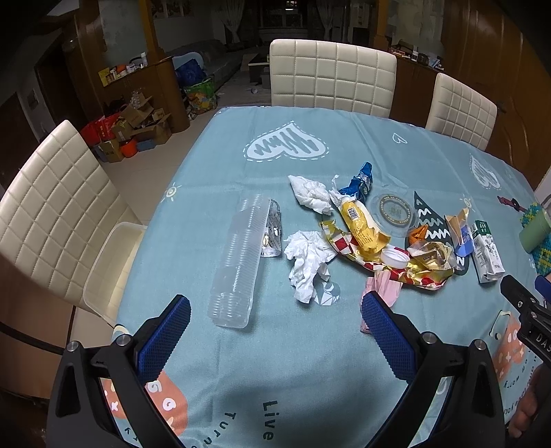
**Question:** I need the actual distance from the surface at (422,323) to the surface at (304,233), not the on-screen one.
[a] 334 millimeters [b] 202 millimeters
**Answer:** [b]

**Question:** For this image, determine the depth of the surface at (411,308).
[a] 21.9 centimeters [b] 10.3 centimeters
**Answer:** [a]

